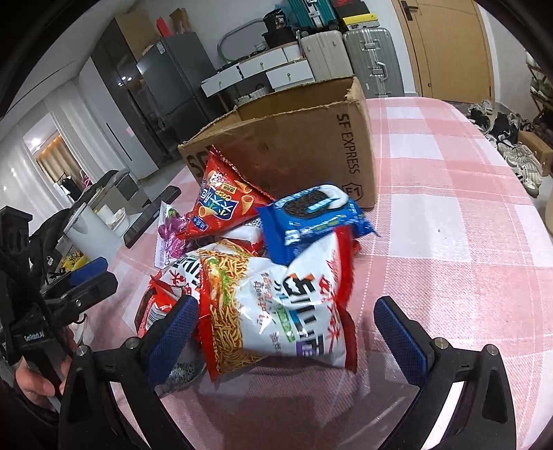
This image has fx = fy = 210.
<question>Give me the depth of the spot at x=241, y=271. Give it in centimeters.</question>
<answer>Looking through the camera, the spot at x=241, y=271 is about 13.2 cm away.</answer>
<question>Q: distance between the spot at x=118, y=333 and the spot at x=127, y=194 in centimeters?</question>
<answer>Measured point to point, the spot at x=118, y=333 and the spot at x=127, y=194 are 197.2 cm apart.</answer>
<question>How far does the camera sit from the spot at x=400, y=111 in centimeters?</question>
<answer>The camera sees the spot at x=400, y=111 at a depth of 36.4 cm.</answer>
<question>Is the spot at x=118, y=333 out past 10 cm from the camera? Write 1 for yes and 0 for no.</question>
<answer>1</answer>
